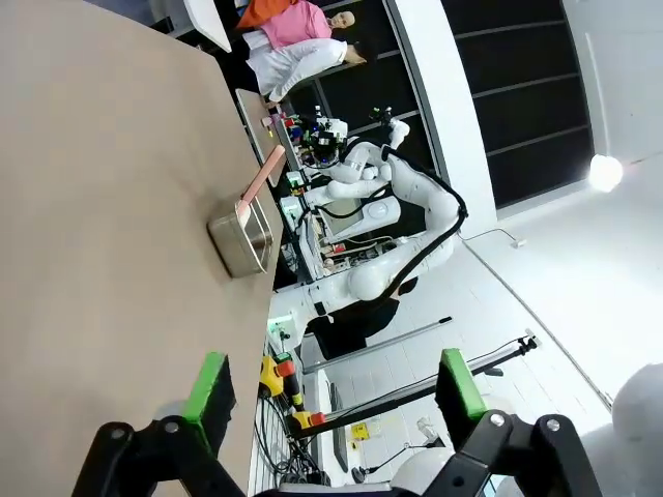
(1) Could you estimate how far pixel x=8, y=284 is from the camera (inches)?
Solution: 6.9 in
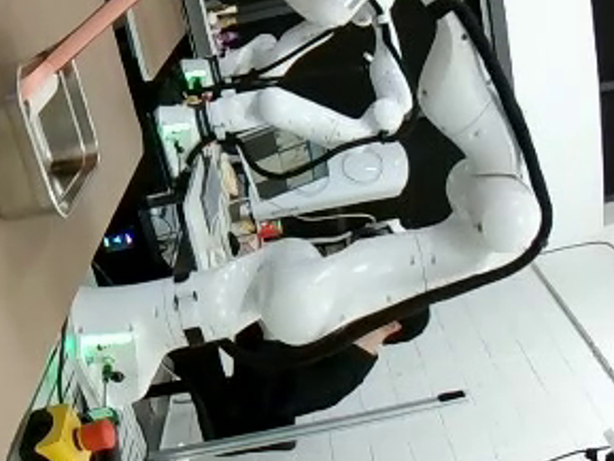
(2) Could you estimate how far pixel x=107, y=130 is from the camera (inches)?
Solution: 39.6 in
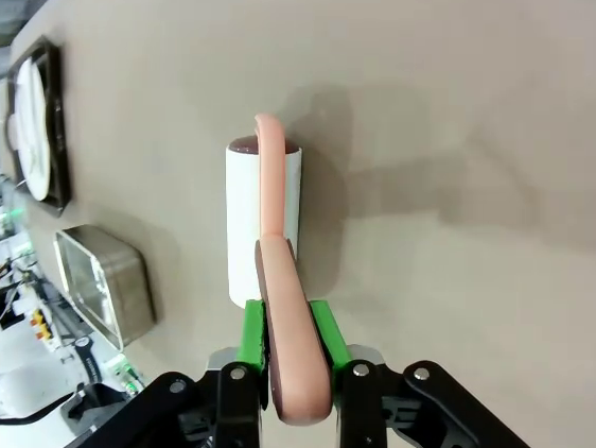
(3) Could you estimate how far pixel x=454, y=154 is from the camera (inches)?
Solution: 7.1 in
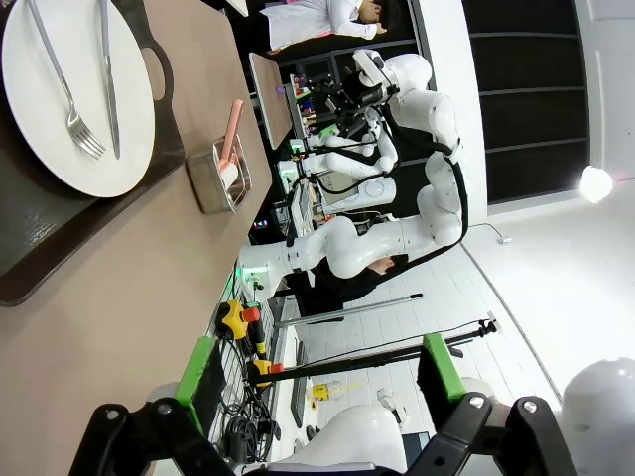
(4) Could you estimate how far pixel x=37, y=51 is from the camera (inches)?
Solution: 8.4 in
